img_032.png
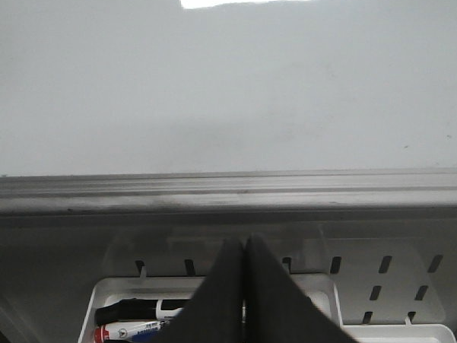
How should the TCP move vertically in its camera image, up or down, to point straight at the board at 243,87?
up
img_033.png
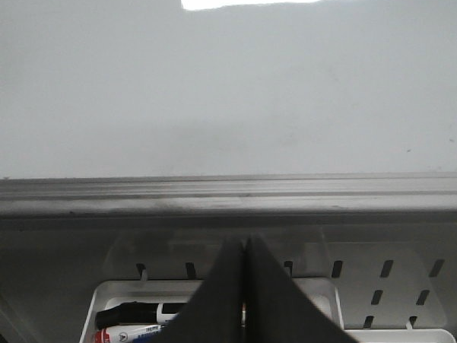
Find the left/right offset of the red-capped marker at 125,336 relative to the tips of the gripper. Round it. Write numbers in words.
nine centimetres to the left
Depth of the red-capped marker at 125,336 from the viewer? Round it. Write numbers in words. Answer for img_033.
twenty-nine centimetres
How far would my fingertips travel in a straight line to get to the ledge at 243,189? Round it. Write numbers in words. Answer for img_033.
eight centimetres
